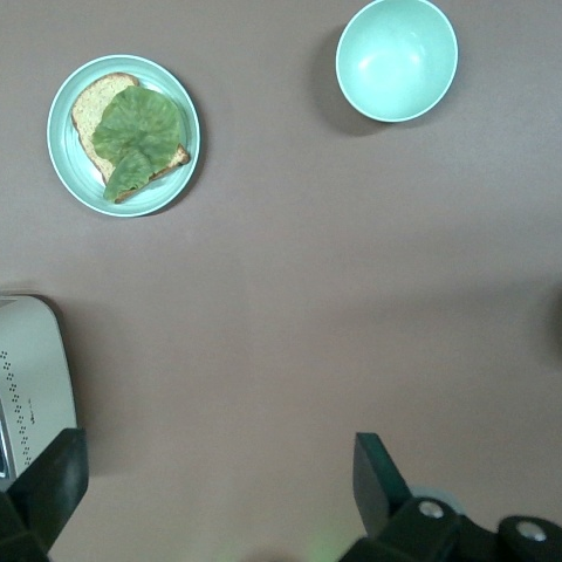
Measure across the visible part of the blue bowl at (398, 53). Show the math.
Actual span ≈ 13.5 cm
Opposite edges: (336, 60), (457, 60)
Span in pixels = 457 - 336 = 121 px
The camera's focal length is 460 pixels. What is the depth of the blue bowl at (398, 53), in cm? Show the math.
Depth = focal length × actual span / span in pixels = 460 × 13.5 / 121 = 51.3 cm
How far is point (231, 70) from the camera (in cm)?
57.2
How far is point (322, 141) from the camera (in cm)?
58.0
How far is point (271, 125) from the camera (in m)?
0.58
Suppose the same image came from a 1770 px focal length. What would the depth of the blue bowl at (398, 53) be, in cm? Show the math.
Depth = focal length × actual span / span in pixels = 1770 × 13.5 / 121 = 197.5 cm
